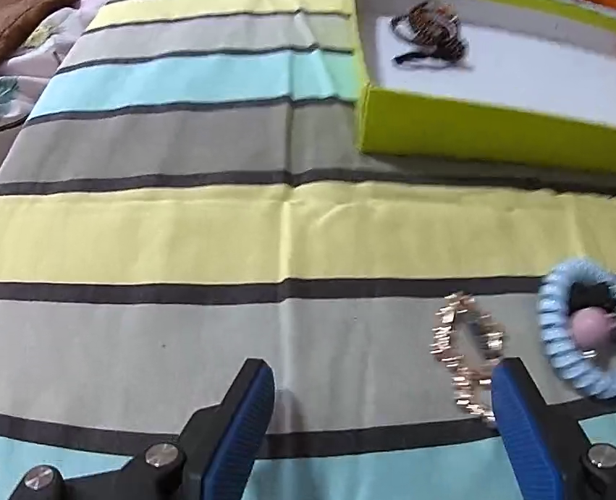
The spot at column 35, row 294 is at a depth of 15 centimeters.
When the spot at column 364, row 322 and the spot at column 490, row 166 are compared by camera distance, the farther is the spot at column 490, row 166.
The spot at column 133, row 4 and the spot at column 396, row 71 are 21 centimeters apart.
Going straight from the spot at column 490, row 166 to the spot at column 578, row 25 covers 19 centimeters.
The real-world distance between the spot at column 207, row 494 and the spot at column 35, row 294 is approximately 12 centimeters.
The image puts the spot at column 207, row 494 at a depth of 7 centimeters.
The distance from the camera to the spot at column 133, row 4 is 29 centimeters.
